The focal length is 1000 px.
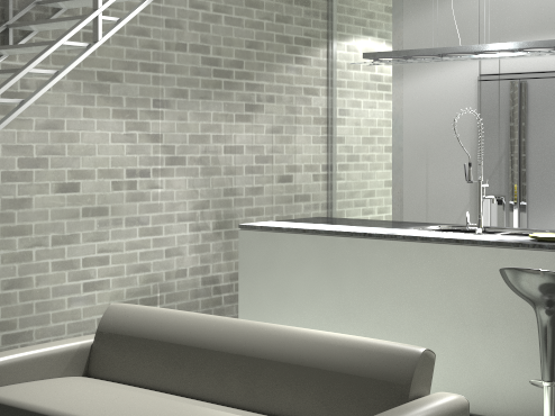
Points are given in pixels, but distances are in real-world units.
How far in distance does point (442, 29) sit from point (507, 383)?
10.6 feet

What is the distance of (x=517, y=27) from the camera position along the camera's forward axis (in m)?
7.30

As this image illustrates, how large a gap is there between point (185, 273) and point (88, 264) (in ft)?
3.28

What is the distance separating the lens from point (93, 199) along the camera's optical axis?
7014 millimetres

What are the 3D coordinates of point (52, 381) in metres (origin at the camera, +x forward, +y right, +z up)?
(4.63, -1.04, -0.80)

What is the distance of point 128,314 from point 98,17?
1.90 m

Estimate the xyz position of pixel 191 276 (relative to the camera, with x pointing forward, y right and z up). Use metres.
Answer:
(7.84, -0.67, -0.53)

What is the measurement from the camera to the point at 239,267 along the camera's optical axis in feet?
21.6

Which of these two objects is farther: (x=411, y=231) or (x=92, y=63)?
(x=92, y=63)

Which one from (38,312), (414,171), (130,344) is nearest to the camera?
(130,344)

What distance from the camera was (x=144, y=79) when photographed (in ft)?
24.1

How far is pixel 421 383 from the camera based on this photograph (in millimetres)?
3874

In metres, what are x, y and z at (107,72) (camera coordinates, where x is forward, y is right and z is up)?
(7.06, -1.22, 0.97)

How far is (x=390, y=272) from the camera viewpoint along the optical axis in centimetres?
585

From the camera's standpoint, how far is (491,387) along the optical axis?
5490mm

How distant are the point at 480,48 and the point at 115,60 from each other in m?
2.62

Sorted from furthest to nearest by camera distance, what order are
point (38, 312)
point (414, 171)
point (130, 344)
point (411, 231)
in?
point (414, 171) > point (38, 312) > point (411, 231) > point (130, 344)

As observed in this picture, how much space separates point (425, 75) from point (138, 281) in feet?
8.95

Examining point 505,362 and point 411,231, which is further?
point 411,231

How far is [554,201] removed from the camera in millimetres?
7157

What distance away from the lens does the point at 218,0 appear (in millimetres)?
7953

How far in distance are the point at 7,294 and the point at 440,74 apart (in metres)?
3.63

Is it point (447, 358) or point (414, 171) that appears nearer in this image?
point (447, 358)
